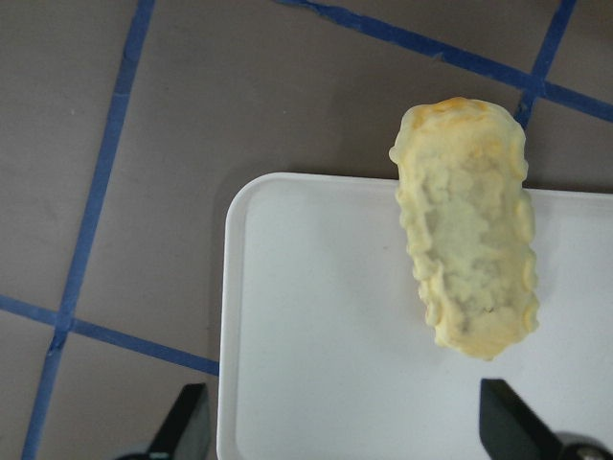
Which object has the greater depth, the surface at x=76, y=324 or the surface at x=496, y=291?
Answer:
the surface at x=76, y=324
distance from camera to the bread at x=469, y=230?
Answer:
approximately 0.233m
Give the depth of the surface at x=525, y=187 relative to the camera.
Answer:
approximately 0.278m
Estimate the camera's range to the surface at x=106, y=139.
Answer:
approximately 0.273m
Is it the surface at x=363, y=171 or the surface at x=451, y=117 that's farther from the camera?
Answer:
the surface at x=363, y=171
